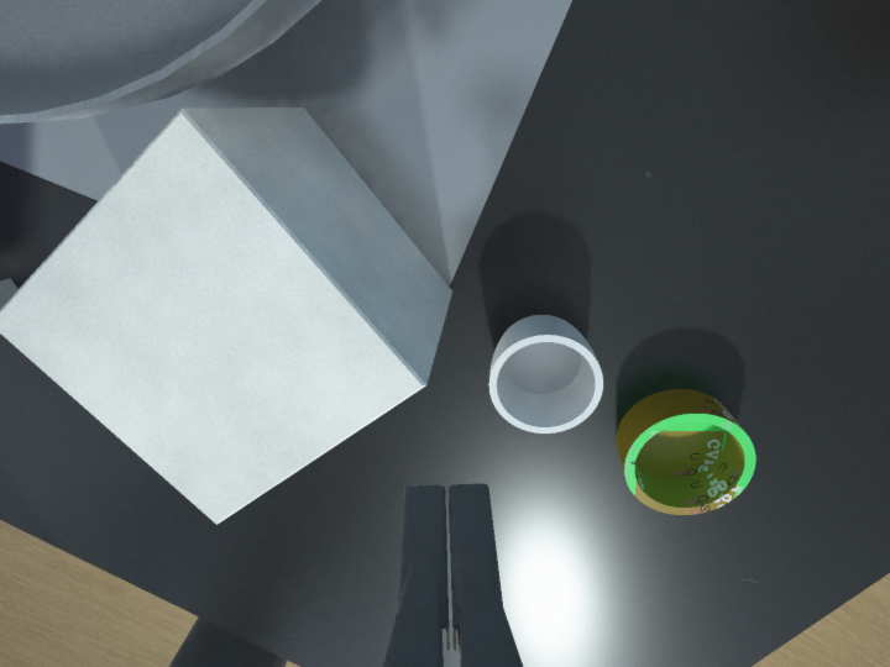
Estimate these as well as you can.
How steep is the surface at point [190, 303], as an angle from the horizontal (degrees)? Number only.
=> 0
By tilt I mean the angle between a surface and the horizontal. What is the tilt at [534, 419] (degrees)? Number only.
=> 88
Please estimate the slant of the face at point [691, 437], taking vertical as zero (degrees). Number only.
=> 90
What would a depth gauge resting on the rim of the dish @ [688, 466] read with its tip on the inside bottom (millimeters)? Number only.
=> 19
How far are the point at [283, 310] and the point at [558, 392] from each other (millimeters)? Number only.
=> 134
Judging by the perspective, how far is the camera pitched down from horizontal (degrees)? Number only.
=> 66
